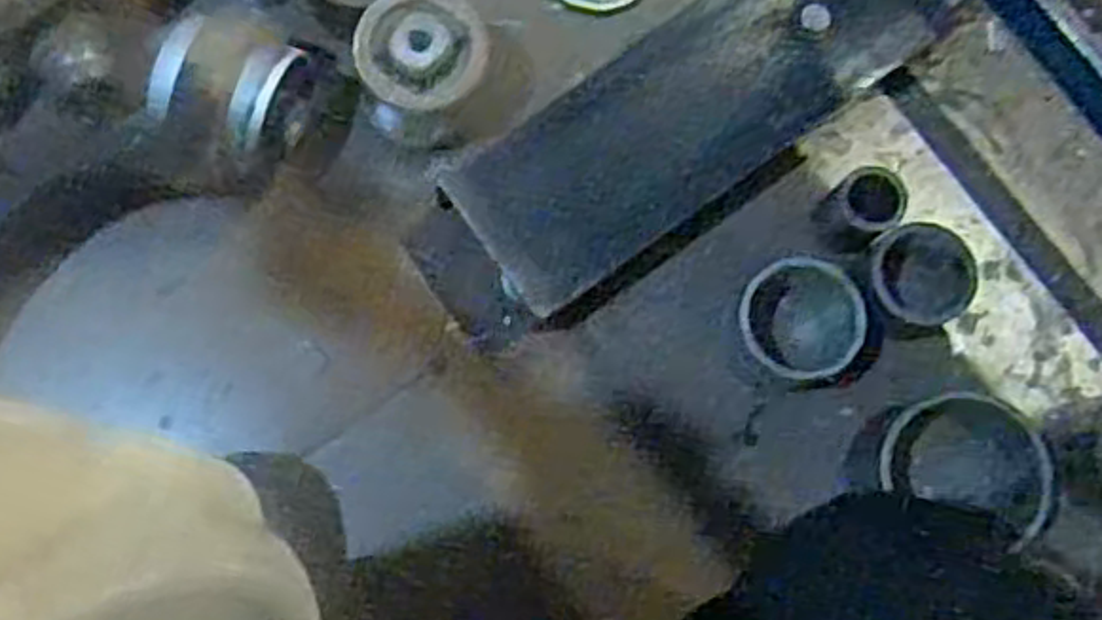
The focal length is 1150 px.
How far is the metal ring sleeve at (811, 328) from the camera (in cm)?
63.9
